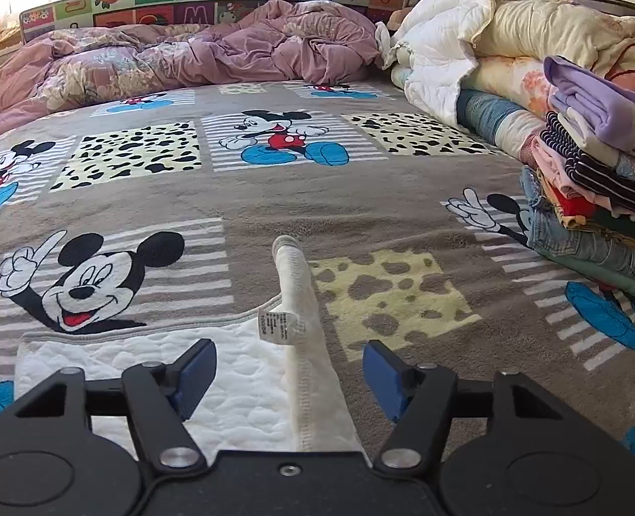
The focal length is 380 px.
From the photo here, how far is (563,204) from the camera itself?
15.67 inches

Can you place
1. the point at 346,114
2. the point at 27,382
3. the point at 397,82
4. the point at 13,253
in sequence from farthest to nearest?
the point at 397,82 > the point at 346,114 > the point at 13,253 > the point at 27,382

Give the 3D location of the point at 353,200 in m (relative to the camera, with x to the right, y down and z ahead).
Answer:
(0.048, -0.076, 0.491)

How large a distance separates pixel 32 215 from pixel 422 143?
708mm

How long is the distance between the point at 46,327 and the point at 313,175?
0.406 meters

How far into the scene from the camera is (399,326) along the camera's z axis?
12.70 inches

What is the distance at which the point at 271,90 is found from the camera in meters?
1.040

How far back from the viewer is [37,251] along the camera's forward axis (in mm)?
364

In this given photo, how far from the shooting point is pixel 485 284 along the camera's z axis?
0.373 m

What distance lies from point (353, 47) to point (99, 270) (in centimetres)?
116.8

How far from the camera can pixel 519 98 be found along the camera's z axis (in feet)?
2.253

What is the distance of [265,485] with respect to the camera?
53mm

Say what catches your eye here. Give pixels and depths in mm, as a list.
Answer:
- small label (277, 325): 210 mm
- Mickey Mouse blanket (340, 199): 488 mm
- crumpled purple duvet (214, 48): 1095 mm

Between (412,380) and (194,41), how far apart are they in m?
1.338

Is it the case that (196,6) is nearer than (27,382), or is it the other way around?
(27,382)

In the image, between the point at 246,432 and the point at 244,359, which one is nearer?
the point at 246,432

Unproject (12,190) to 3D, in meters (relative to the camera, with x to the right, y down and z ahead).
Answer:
(-0.528, -0.120, 0.486)

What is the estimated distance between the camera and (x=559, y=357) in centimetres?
29.3
